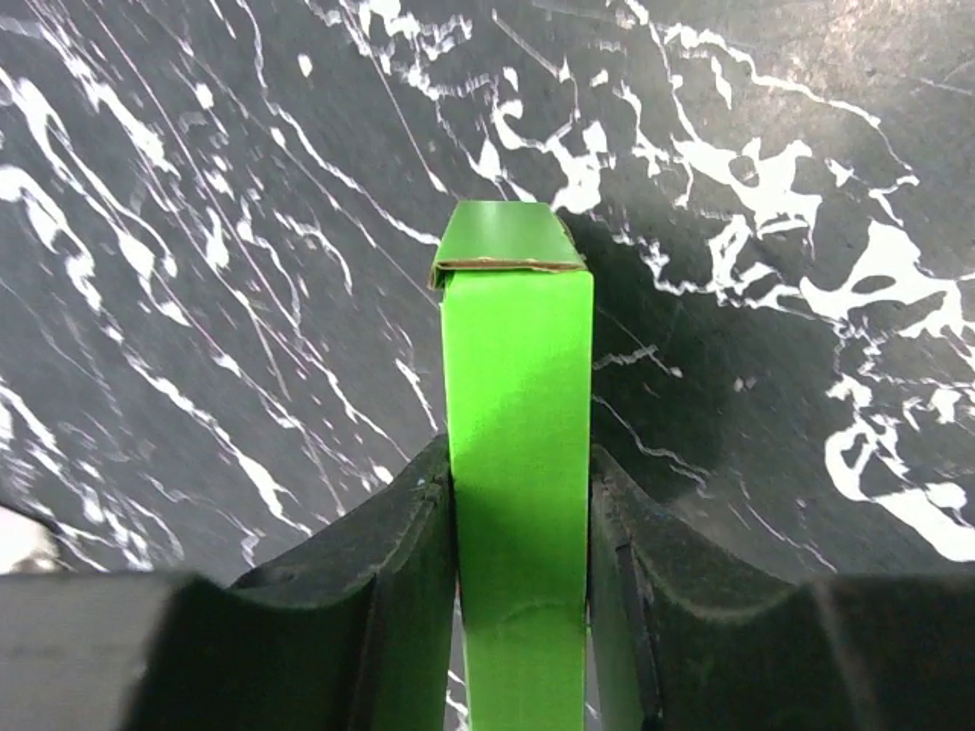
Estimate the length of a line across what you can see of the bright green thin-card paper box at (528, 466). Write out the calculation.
True size ≈ 2.4 cm
Endpoints: (451, 466), (587, 466)
Apparent size = 587 - 451 = 136 px
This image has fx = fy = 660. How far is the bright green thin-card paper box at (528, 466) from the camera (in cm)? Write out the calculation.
Depth = focal length * true size / apparent size = 660 * 2.4 / 136 = 11.6 cm
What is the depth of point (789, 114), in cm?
16.1
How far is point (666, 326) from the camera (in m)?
0.19
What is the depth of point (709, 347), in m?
0.19
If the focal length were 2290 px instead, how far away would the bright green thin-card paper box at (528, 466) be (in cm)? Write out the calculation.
Depth = focal length * true size / apparent size = 2290 * 2.4 / 136 = 40.4 cm
